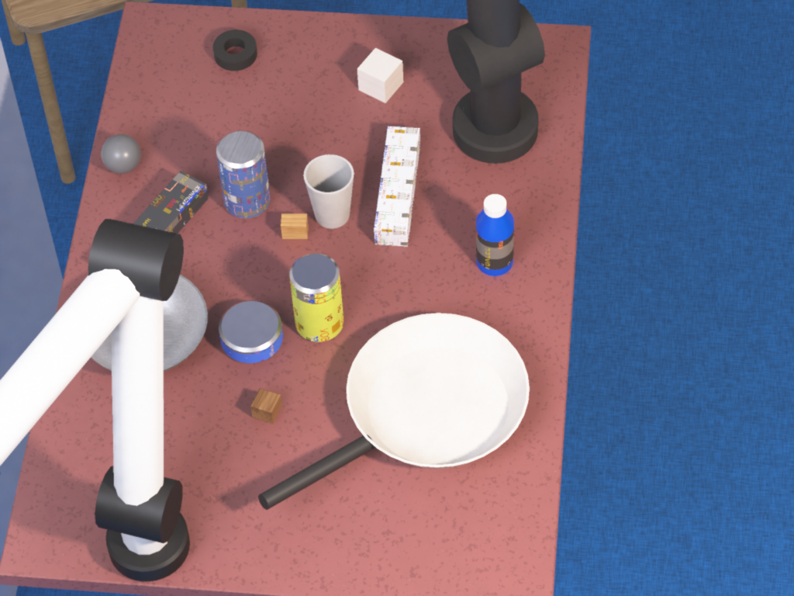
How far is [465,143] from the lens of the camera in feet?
10.748

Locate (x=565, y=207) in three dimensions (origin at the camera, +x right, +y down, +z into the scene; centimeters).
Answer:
(23.8, -12.7, 323.9)

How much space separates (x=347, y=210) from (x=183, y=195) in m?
0.233

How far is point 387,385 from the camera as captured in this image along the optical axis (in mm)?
3073

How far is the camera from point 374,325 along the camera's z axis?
3.134m

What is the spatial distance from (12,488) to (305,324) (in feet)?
3.205

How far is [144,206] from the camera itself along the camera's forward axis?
326.5cm

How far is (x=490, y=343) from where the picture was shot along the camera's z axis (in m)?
3.076

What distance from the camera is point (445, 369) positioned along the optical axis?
3.084m

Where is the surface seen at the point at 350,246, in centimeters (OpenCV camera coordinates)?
(-6.6, -7.2, 321.2)

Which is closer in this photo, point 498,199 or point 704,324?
point 498,199

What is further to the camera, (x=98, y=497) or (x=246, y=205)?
(x=246, y=205)

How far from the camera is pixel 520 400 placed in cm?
301.8

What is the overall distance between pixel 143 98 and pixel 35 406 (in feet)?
2.971

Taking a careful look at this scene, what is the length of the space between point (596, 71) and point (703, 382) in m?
0.753

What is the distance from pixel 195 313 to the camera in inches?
122.99

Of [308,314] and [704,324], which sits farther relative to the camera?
[704,324]
